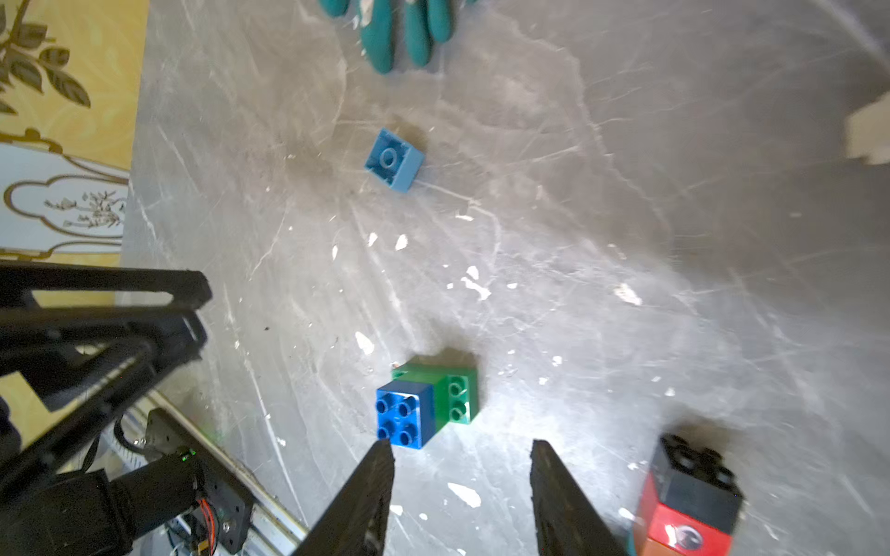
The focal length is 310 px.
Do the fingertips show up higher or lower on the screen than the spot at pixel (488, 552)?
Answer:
Higher
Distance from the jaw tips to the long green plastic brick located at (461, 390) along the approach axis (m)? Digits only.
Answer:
0.098
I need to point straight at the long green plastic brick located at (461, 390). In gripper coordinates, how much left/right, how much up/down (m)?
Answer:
right by 0.003, down by 0.072
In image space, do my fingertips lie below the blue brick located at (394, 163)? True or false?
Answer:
True
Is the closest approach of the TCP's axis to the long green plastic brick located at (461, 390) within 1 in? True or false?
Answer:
False
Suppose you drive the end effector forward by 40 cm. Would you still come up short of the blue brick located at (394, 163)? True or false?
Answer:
False
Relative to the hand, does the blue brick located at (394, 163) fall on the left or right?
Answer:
left
